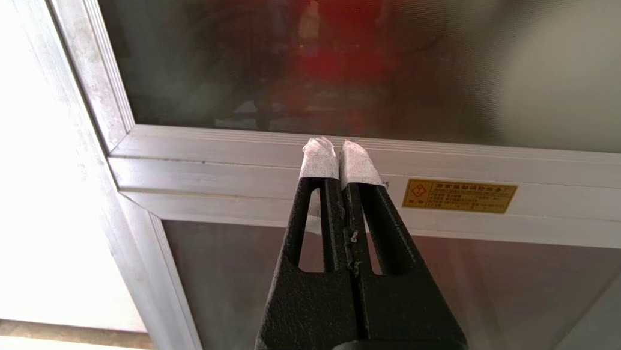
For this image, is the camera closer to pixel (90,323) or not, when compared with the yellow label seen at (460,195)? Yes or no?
No.
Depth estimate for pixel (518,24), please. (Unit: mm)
267
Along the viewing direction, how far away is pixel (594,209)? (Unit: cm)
34.0
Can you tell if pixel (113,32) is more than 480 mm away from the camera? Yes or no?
No.
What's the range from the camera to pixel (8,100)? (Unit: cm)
56.7
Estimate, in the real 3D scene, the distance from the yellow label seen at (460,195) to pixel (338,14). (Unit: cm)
18.6
